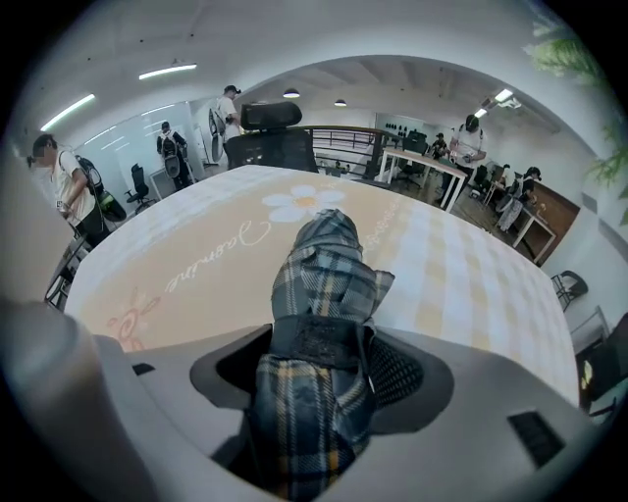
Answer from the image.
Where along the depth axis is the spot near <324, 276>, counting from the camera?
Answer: It's about 9.0 cm away.
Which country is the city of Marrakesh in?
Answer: Marrakesh is in Morocco.
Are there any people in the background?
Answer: Yes, several people are in the room beyond the table.
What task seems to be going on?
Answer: Handling a plaid fabric item at a table
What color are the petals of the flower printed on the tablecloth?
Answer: The flower's petals are white.
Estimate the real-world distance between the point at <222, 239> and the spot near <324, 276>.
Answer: It comes to 20.4 cm.
